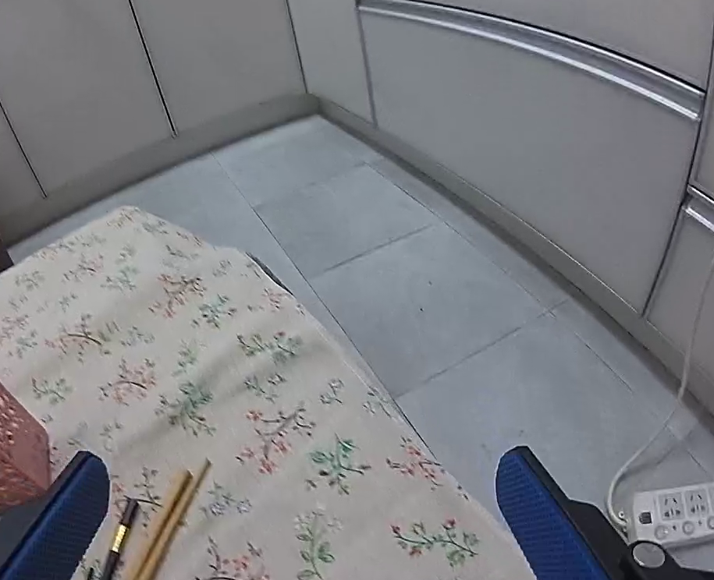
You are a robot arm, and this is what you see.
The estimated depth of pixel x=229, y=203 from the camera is 43.1 inches.
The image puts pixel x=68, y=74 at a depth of 38.2 inches.
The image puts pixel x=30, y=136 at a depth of 39.4 inches.
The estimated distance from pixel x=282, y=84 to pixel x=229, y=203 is 18.1 inches.
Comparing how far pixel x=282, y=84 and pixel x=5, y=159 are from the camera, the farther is pixel x=282, y=84.
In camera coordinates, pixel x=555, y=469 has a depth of 21.4 inches.
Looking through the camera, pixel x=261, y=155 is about 49.4 inches away.
